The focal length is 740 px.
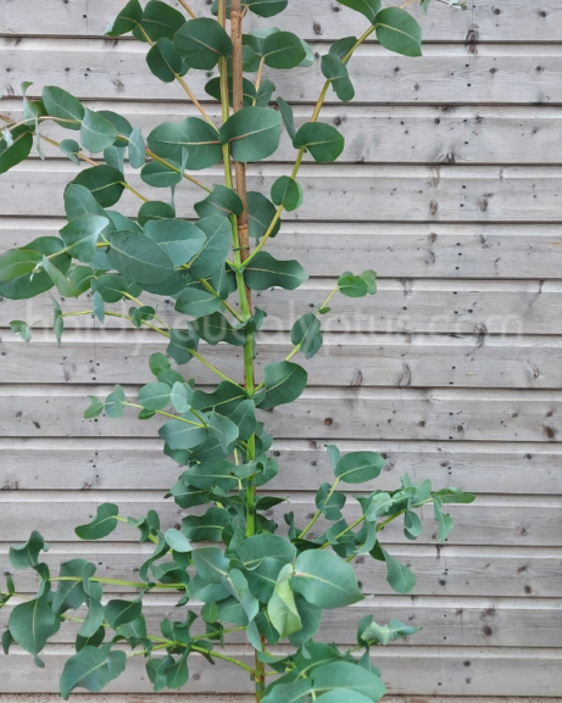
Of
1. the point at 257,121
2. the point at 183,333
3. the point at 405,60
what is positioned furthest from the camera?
the point at 405,60

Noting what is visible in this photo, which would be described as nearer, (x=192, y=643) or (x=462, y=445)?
(x=192, y=643)

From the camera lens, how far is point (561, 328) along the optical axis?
5.68 ft

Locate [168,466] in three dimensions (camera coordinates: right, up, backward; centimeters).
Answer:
(-27, -27, -177)

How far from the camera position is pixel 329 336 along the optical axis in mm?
1709

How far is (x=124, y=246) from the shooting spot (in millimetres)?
857

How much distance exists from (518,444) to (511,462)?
0.05 m

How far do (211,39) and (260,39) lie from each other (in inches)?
5.0

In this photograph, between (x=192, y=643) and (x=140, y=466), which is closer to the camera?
(x=192, y=643)

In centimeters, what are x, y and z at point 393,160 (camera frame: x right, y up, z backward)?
(25, 43, -164)

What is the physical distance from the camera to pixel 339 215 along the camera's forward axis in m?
1.65

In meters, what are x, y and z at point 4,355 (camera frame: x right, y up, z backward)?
(-0.65, -0.01, -1.72)

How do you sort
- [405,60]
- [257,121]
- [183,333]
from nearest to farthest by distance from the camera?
[257,121] → [183,333] → [405,60]

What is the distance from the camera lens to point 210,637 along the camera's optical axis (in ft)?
4.28

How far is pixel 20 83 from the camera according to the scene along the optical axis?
5.25 ft

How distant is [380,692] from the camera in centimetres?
77

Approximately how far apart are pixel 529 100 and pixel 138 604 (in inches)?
51.9

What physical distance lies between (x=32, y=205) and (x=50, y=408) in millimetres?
476

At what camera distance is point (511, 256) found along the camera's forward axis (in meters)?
1.69

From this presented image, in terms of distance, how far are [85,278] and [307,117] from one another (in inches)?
30.4

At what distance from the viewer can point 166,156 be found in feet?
3.62

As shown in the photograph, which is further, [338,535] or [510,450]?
[510,450]

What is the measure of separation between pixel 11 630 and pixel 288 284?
717 millimetres
